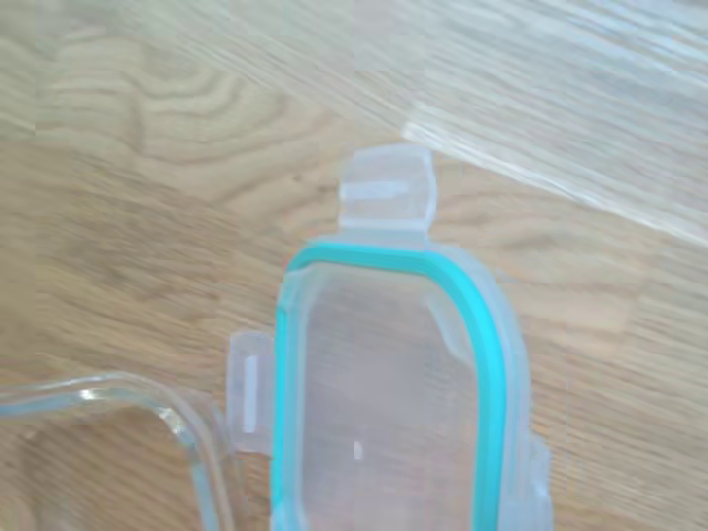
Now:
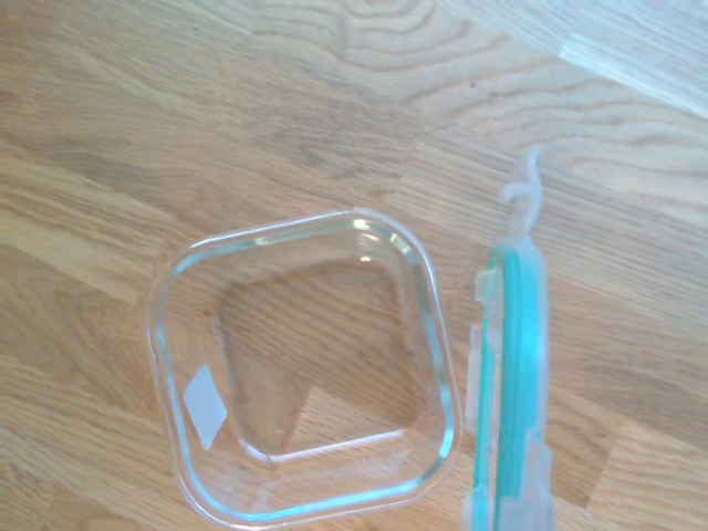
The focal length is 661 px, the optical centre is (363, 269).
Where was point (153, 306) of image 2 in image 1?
out of view
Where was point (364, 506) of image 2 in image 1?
out of view
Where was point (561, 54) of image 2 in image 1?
[404, 133]
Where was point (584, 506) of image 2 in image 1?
out of view
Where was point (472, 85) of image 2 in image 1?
[296, 179]
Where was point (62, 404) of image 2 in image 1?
out of view
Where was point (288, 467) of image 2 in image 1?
out of view
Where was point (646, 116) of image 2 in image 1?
[520, 211]
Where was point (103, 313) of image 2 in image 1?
out of view
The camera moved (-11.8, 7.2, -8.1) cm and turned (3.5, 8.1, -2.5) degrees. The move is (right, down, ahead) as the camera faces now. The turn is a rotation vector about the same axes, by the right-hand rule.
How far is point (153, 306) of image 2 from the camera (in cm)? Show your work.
Same point in image 1: out of view, so can't triangulate
Depth by eye ≈ 34.7 cm
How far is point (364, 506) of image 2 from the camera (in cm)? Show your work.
Same point in image 1: out of view, so can't triangulate
Depth by eye ≈ 33.8 cm
